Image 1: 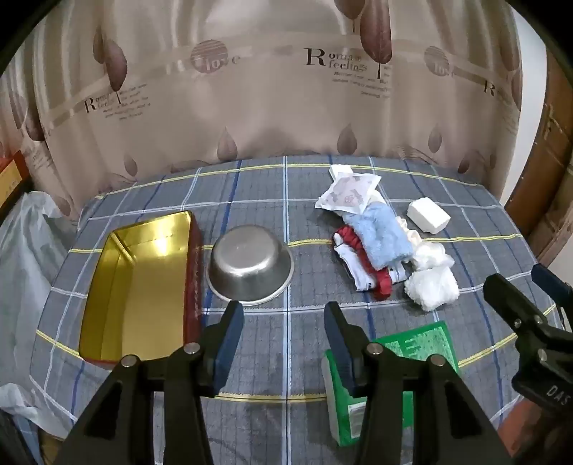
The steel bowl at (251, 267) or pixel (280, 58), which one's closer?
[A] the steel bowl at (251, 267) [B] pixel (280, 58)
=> [A] the steel bowl at (251, 267)
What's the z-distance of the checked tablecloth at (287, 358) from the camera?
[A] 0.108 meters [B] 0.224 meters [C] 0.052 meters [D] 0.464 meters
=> [B] 0.224 meters
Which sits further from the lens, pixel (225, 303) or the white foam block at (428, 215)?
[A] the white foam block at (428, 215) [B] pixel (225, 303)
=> [A] the white foam block at (428, 215)
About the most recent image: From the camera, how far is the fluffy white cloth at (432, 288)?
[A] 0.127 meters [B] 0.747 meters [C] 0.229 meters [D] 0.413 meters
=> [C] 0.229 meters
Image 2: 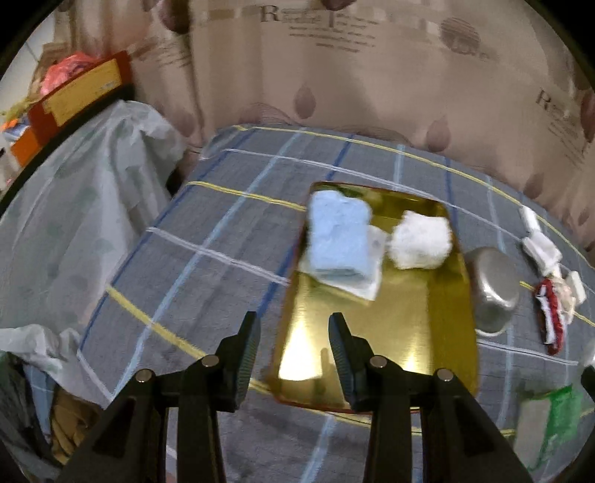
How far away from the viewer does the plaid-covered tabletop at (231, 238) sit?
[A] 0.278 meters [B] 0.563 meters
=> [A] 0.278 meters
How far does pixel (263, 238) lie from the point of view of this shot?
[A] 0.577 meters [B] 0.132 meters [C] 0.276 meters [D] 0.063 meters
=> [C] 0.276 meters
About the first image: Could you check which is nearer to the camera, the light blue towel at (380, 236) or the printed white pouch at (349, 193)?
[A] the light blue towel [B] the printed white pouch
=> [A] the light blue towel
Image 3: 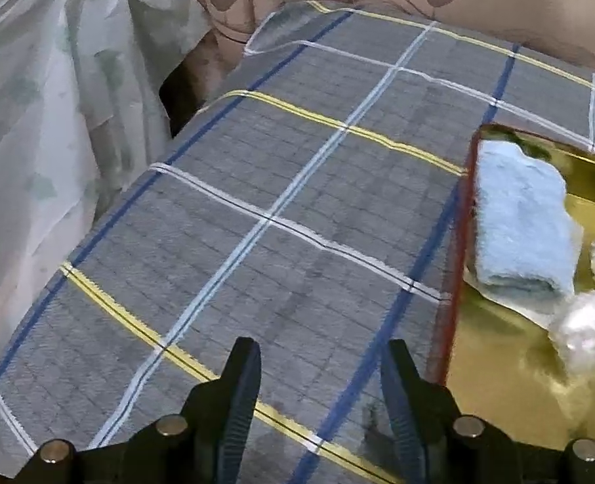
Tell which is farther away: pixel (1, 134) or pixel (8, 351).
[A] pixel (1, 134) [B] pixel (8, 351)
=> [A] pixel (1, 134)
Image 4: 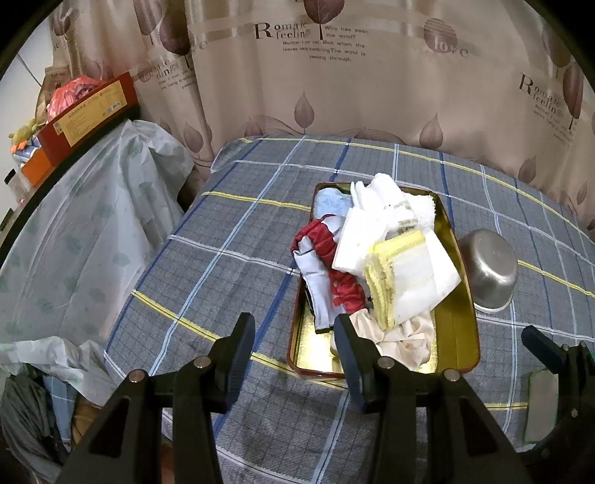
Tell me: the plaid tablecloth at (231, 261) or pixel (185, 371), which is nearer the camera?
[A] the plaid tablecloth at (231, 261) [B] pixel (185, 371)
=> [B] pixel (185, 371)
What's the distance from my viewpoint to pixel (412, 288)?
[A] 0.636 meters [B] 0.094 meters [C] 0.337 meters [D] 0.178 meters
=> [D] 0.178 meters
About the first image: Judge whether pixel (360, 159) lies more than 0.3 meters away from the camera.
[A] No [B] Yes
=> [B] Yes
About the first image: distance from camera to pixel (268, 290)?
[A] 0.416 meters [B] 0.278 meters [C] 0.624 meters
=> [B] 0.278 meters
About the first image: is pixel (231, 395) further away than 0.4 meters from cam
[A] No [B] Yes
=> [A] No
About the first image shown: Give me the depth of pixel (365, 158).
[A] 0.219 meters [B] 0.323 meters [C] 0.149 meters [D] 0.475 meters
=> [D] 0.475 meters
